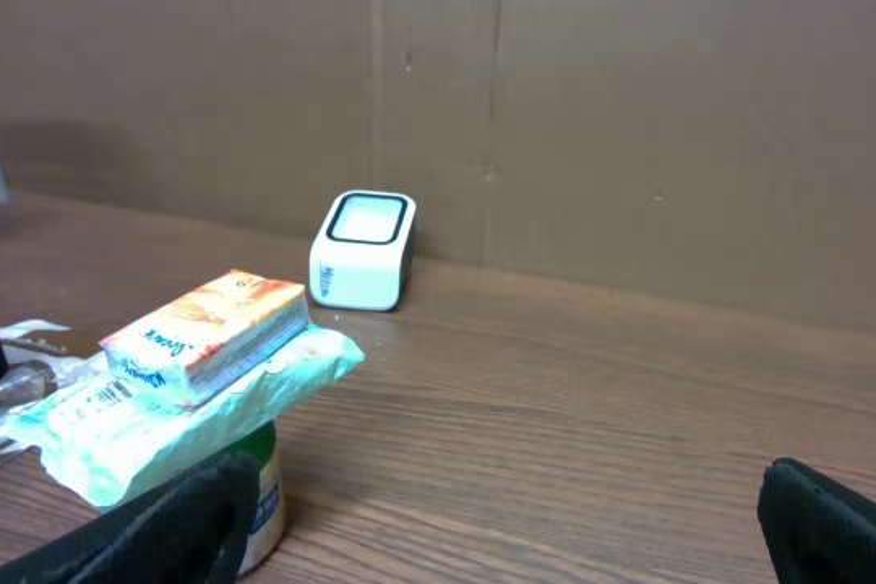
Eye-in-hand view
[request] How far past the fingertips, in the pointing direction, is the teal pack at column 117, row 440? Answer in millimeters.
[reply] Around 89 millimeters to go.
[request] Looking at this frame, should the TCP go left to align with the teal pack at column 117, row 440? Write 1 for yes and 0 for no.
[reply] 1
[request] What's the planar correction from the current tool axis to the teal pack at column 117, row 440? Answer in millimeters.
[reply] It's 155 millimeters to the left and 68 millimeters down in the gripper's frame.
